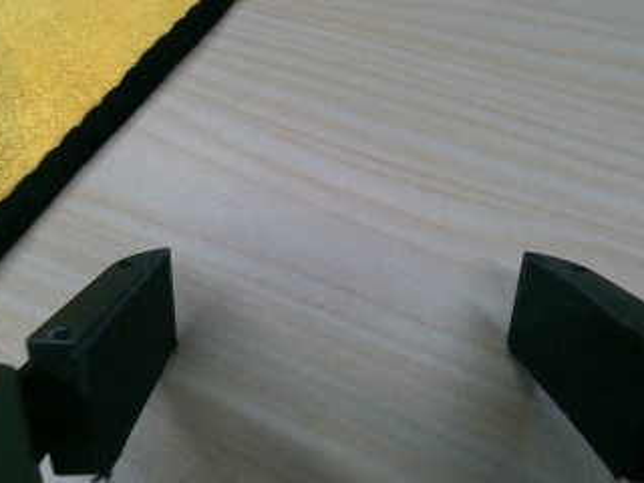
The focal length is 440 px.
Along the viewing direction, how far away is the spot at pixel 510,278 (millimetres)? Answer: 113 mm
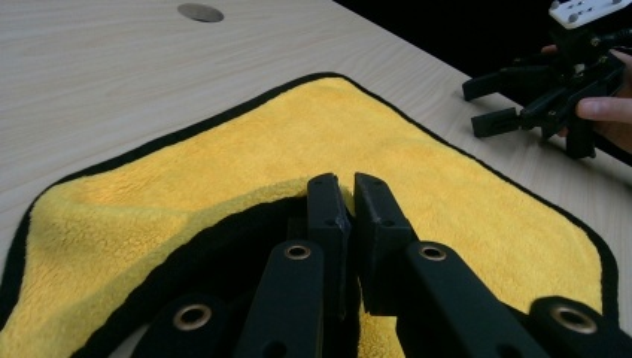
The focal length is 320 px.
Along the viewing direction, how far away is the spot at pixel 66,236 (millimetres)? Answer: 131 mm
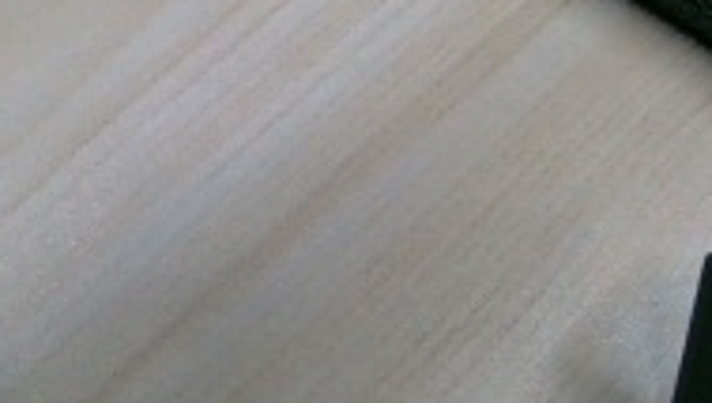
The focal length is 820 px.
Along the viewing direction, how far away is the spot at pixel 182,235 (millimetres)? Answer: 107 mm
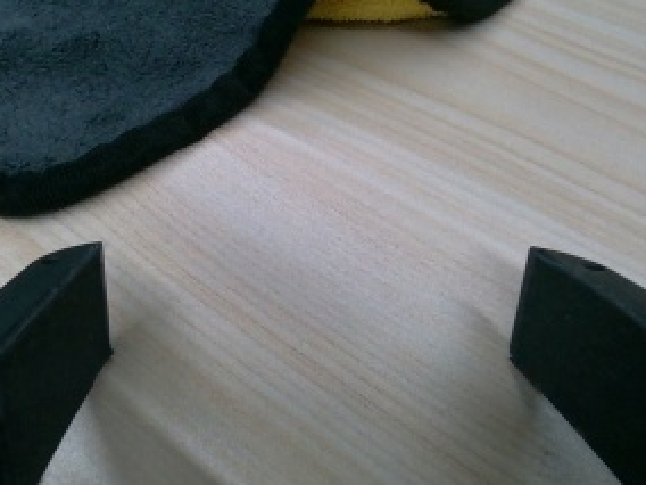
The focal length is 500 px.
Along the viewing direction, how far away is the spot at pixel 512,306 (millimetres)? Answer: 112 mm
